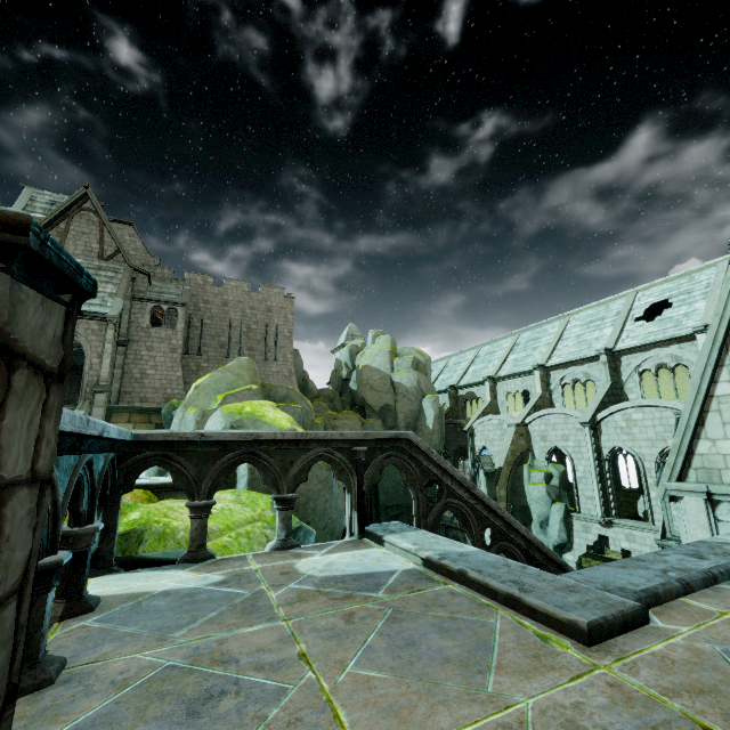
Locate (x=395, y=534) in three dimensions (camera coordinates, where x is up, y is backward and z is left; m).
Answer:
(-1.87, -4.04, -0.33)

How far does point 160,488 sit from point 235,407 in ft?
12.2

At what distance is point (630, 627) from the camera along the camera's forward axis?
2.10m

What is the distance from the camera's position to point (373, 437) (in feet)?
14.9

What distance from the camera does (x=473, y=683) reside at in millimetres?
1665

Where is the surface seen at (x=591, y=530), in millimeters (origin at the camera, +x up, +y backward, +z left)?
(-10955, -24094, -14946)

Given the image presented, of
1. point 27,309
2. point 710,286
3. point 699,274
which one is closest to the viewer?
point 27,309

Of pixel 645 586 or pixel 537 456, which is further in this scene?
pixel 537 456

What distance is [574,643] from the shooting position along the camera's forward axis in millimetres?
1979

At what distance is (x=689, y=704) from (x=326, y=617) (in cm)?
180

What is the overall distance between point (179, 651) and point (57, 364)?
1727 millimetres

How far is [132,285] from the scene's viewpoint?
27281 millimetres

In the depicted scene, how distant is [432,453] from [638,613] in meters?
2.83

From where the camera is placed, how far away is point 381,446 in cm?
468

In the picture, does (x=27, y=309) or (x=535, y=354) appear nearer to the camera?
(x=27, y=309)

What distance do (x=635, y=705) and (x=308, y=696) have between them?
137 cm

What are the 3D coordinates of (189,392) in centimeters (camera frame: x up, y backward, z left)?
(-157, -2056, 986)

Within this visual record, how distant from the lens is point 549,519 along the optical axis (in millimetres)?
26062

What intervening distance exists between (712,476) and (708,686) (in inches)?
373

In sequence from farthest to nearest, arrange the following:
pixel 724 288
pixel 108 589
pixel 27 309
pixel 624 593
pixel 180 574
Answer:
pixel 724 288 > pixel 180 574 > pixel 108 589 > pixel 624 593 > pixel 27 309

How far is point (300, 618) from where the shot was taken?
232 cm

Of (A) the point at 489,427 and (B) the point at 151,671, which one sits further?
(A) the point at 489,427

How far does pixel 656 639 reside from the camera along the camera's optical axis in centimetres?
201
